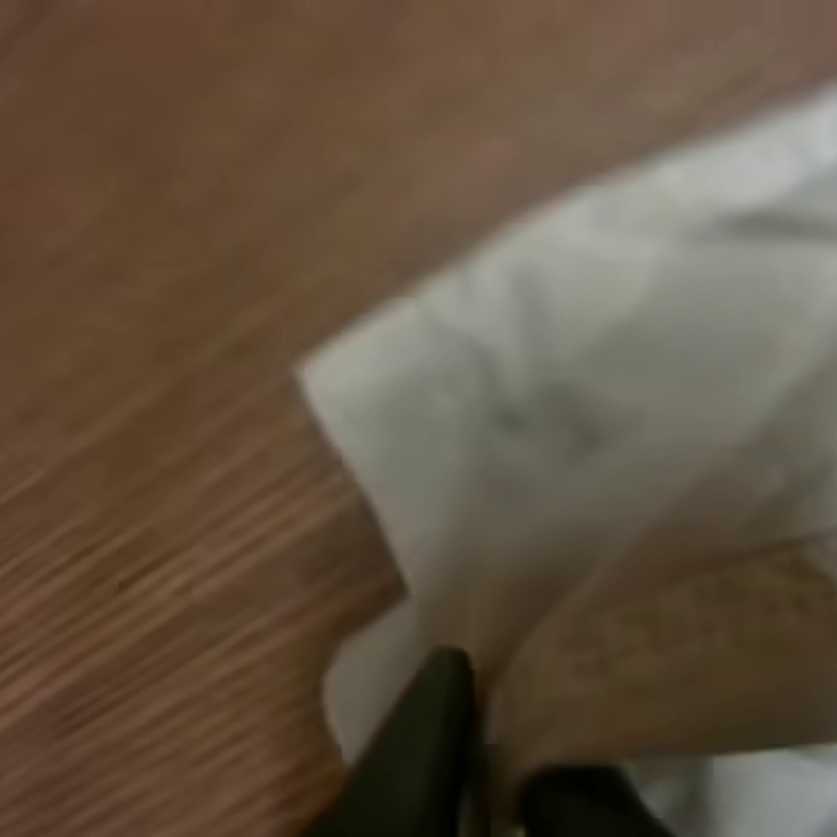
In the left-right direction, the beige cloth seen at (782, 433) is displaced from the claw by 50mm to the right.
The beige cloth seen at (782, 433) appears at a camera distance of 128mm.
